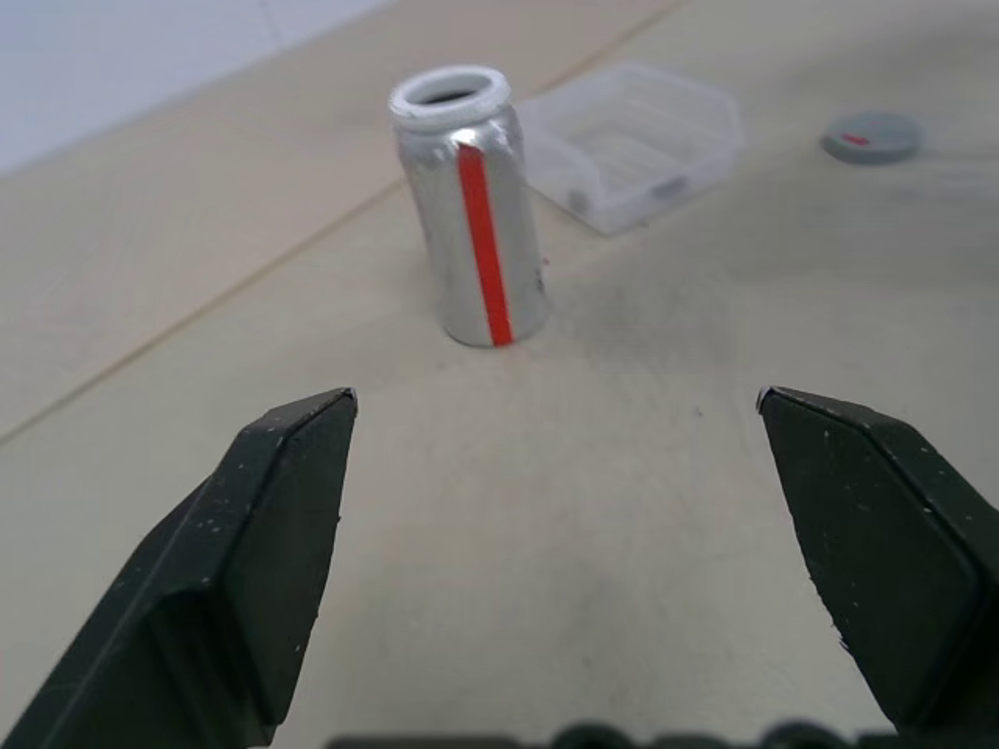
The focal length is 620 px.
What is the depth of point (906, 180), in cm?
31.6
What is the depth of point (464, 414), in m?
0.250
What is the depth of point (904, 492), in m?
0.068
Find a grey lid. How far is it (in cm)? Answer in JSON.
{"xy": [868, 136], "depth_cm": 34.3}
